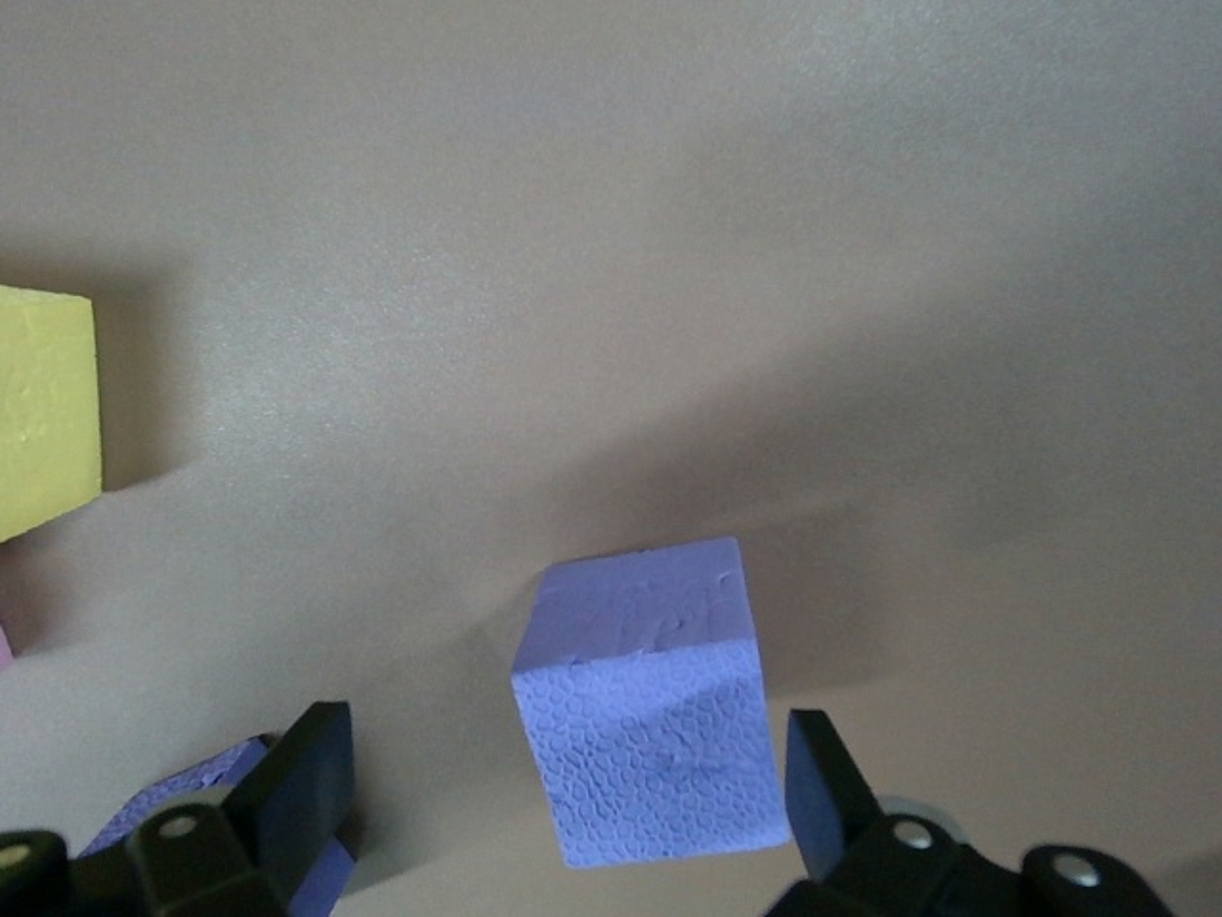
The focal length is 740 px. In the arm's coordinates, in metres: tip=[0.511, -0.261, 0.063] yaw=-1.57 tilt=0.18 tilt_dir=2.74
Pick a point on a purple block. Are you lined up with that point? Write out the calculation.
Purple block: pixel (650, 700)
Going straight down, the gripper lands at: (576, 716)
Gap right in the image ≈ 0.017 m
Gap up in the image ≈ 0.005 m
Image right, in the arm's axes = (cos(yaw), sin(yaw)) = (cos(-1.57), sin(-1.57)) = (0.001, -1.000)
Image up, in the arm's axes = (-sin(yaw), cos(yaw)) = (1.000, 0.001)
Move = gap right × image right + gap up × image up = 0.017 × (0.001, -1.000) + 0.005 × (1.000, 0.001) = (0.005, -0.017) m
Target = tip + move = (0.511, -0.261) + (0.005, -0.017) = (0.516, -0.278) m
Distance to move = √(0.005² + (-0.017)²) = 0.018 m
Lined up (within 0.02 m)? 0.018 < 0.02, so yes
